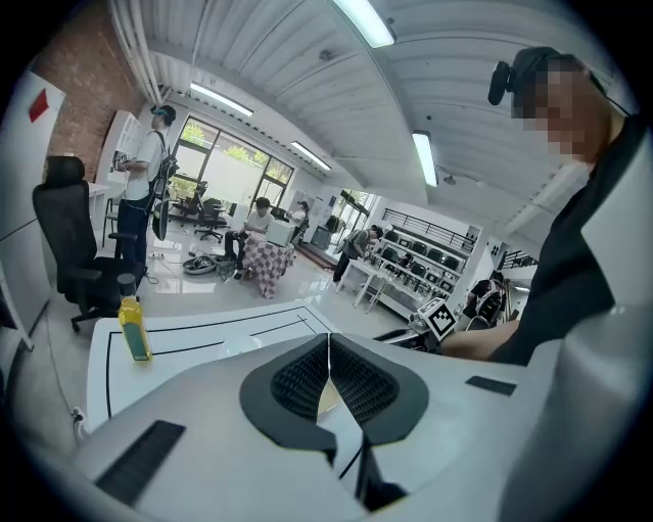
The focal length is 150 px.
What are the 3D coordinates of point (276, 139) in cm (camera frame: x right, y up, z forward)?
(-152.2, 365.4, 382.4)

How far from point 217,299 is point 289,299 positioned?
1091 mm

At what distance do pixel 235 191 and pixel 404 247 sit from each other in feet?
16.683

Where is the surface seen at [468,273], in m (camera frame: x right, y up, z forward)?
(3.143, -0.276, 2.682)

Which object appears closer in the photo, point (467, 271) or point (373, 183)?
point (467, 271)

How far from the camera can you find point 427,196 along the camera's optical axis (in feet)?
10.400

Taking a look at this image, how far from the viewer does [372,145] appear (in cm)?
254.2

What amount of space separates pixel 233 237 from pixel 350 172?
3.358 metres

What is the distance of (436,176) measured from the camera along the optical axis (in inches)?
78.22

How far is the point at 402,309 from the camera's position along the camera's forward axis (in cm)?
366.0

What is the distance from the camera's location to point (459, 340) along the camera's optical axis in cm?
24.6

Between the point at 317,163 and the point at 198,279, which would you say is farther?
the point at 317,163

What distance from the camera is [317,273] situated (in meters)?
4.136

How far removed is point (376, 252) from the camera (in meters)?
3.858

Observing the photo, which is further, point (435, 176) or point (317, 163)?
point (317, 163)

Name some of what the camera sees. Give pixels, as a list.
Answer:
- bottle (134,328)

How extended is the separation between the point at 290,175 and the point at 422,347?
6.048 m

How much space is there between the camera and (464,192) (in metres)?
2.385
